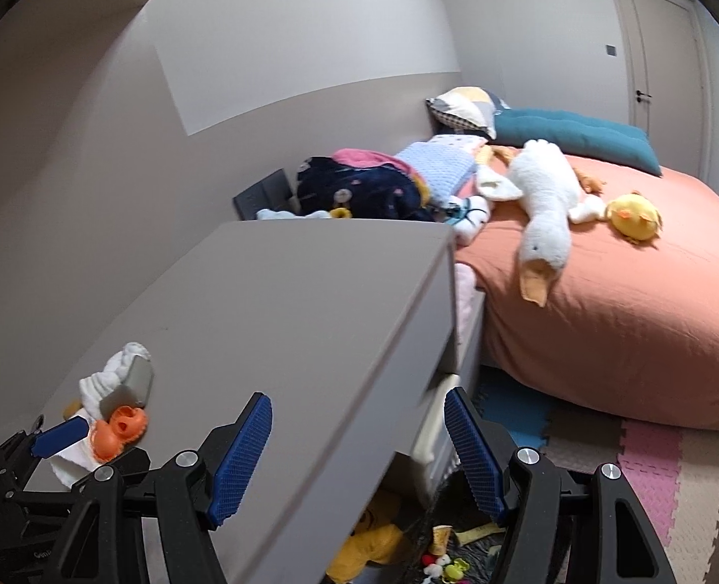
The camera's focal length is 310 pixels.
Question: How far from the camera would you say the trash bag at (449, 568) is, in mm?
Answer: That's 526 mm.

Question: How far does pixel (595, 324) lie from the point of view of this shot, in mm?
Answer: Estimated at 600 mm.

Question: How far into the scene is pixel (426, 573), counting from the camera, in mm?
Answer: Roughly 529 mm.

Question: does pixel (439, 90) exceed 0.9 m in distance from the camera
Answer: Yes

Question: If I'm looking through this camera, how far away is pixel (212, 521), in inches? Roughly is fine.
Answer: It's roughly 2 in from the lens.

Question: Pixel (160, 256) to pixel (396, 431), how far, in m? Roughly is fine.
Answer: It's about 0.53 m.

